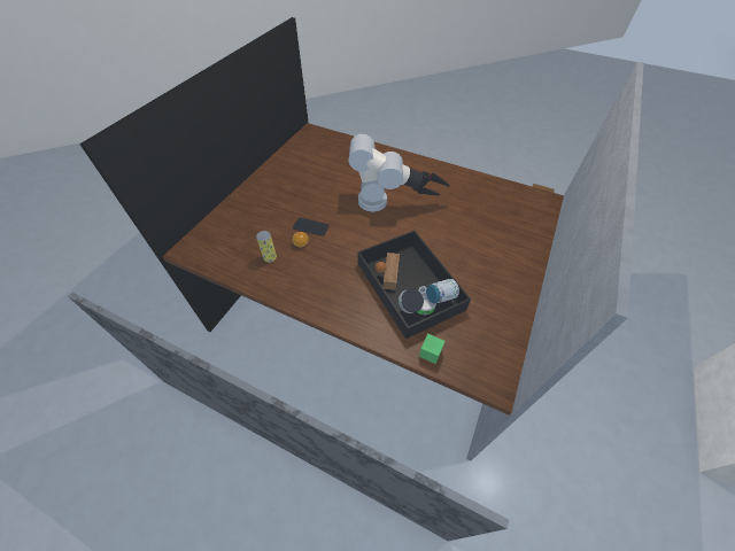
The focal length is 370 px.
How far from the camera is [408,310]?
4.200 ft

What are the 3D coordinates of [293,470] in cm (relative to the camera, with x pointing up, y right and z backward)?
(-83.9, -31.9, -159.4)

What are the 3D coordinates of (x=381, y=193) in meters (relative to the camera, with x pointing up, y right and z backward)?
(0.357, 0.062, -1.608)

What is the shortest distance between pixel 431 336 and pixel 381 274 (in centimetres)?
34.6

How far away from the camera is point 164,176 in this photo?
4.545ft

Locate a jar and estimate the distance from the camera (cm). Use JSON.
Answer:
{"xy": [442, 290], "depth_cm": 128.4}

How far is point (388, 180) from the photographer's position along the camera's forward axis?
4.842 feet

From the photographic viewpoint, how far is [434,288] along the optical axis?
1283 millimetres

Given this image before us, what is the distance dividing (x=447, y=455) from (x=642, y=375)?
1100 millimetres

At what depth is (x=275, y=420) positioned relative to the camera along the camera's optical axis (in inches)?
46.90

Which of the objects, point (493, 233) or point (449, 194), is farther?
point (449, 194)

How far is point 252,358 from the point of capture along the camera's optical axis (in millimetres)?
1906

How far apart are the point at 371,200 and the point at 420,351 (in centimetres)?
73.8

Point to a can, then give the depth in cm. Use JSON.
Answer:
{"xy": [267, 246], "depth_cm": 142.0}

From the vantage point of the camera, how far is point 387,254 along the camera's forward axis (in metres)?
1.464

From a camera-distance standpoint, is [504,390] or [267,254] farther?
[267,254]

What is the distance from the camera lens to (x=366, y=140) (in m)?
1.487

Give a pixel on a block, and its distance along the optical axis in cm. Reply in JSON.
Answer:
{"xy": [391, 271], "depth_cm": 141.1}

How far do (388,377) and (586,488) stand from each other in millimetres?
952

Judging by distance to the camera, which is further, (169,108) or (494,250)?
(494,250)
